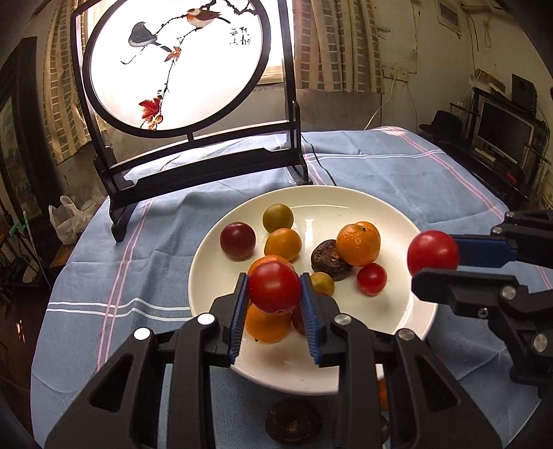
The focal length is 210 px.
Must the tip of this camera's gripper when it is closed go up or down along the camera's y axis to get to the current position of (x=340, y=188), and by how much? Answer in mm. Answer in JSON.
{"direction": "up", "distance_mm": 88}

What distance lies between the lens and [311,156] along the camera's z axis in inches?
17.52

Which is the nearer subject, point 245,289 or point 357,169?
point 245,289

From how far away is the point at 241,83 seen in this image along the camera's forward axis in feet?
0.882

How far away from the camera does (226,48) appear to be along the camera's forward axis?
226 mm

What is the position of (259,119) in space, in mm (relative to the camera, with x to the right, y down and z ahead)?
(-67, -519, 933)

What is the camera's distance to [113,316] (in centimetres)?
18.7

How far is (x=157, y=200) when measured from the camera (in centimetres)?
36.1

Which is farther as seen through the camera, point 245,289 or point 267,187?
point 267,187

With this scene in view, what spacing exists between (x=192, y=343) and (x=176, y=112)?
32.1 cm

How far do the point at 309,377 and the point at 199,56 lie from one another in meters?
0.397

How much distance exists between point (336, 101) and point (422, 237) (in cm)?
106.2

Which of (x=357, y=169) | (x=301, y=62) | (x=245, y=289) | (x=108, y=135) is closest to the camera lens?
(x=245, y=289)

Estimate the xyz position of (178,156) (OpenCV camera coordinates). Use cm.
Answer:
(-25.3, -18.7, 50.3)

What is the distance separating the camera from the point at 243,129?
30.9 centimetres

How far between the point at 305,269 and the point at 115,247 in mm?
306

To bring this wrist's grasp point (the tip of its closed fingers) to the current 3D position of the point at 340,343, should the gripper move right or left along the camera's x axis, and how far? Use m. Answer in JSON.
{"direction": "right", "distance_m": 0.025}

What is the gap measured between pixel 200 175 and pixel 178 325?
0.248m

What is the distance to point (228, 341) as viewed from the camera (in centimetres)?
6.9

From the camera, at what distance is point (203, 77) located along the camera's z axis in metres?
0.246

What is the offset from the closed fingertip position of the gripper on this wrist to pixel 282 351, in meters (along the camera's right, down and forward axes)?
(0.008, 0.071, 0.028)

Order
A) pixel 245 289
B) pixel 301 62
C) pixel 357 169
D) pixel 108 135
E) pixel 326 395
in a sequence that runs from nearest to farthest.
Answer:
pixel 245 289 < pixel 326 395 < pixel 357 169 < pixel 301 62 < pixel 108 135

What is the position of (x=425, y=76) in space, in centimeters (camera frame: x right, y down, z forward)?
(90.8, -89.7, 77.1)

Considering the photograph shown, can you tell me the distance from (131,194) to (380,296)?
420mm

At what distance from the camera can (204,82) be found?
9.88 inches

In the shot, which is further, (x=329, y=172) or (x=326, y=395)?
(x=329, y=172)

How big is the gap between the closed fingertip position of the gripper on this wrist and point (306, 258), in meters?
0.111
